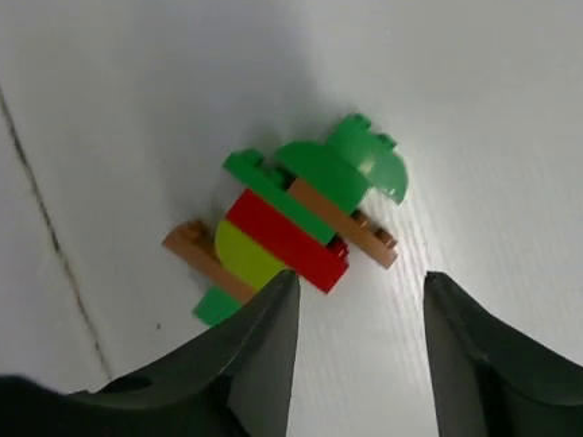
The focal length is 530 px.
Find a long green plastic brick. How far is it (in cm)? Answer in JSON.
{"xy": [244, 165], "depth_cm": 25.5}
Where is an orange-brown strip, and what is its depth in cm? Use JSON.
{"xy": [352, 229], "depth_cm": 26.2}
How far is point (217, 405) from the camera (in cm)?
7.0
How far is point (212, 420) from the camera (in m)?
0.067
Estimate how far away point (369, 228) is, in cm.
28.8
